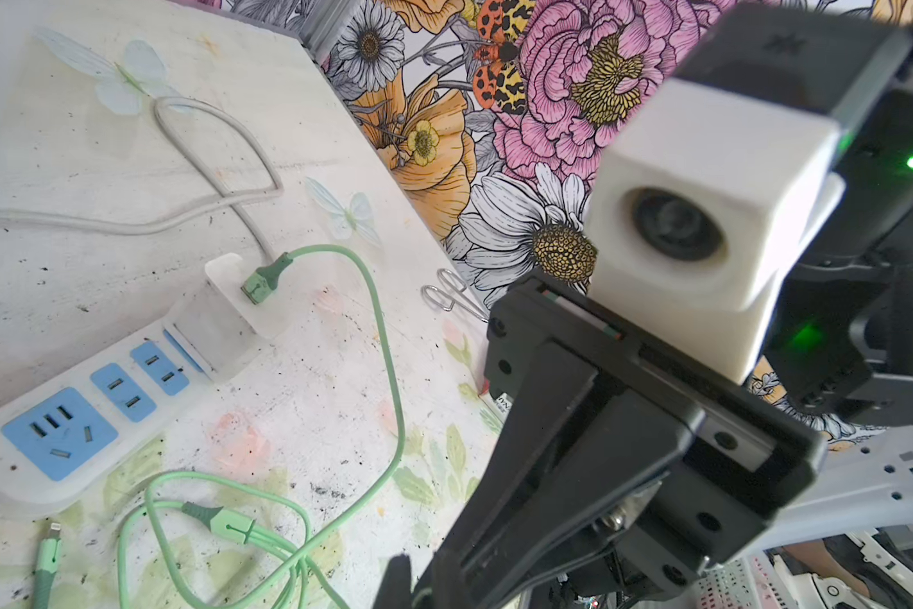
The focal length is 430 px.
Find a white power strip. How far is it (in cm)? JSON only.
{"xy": [91, 424], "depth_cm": 22.4}
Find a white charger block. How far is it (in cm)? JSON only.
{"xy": [222, 325], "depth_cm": 26.2}
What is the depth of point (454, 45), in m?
0.67
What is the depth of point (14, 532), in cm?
20.4
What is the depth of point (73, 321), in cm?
26.5
